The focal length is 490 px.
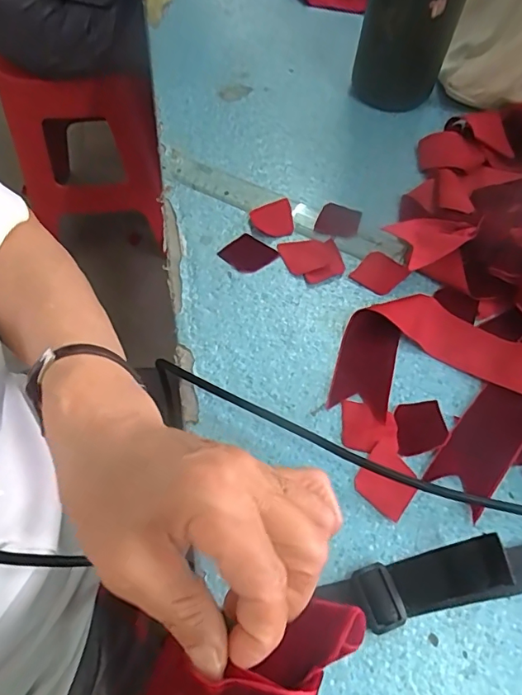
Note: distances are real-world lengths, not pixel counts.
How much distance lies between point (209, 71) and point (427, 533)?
478mm

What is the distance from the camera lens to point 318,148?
0.457 meters

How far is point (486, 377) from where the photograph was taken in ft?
1.101

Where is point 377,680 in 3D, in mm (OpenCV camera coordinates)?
(59, 168, 249)

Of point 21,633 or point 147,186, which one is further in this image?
point 147,186

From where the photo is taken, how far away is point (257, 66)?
51.8cm

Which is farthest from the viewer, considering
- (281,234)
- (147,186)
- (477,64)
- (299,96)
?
(147,186)

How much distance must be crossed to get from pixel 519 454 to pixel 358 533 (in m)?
0.115

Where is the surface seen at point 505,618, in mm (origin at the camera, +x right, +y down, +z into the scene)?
(131, 145, 265)

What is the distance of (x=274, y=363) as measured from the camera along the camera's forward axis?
0.337 metres

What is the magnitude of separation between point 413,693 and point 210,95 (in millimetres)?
504

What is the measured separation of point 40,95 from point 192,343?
0.845 meters

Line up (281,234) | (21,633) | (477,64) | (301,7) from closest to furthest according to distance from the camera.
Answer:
(21,633) < (281,234) < (477,64) < (301,7)

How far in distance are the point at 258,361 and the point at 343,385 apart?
5.9cm

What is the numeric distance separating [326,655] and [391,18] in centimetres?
48.4

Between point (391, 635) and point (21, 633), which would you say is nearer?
point (391, 635)

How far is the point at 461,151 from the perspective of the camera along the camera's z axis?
441 millimetres

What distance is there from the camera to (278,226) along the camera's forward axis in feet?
1.312

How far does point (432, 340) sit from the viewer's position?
348 millimetres

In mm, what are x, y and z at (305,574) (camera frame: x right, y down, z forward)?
(17, 85, 185)

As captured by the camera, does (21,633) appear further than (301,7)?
No

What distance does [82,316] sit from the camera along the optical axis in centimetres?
27.0

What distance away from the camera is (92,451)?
0.195 meters
